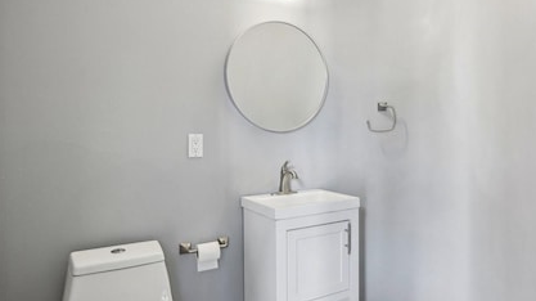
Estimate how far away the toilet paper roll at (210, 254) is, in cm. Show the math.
Endpoints: (209, 241), (209, 270)
Actual span: about 13.9 cm
Span in the image = 270 - 241 = 29 px
Focal length: about 400 px
Depth = focal length * actual span / span in the image = 400 * 13.9 / 29 = 191.7 cm
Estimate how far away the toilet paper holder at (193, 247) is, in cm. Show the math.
Endpoints: (178, 249), (229, 242)
Actual span: about 24.9 cm
Span in the image = sqrt((229 - 178)^2 + (249 - 242)^2) = 51 px
Depth = focal length * actual span / span in the image = 400 * 24.9 / 51 = 195.3 cm
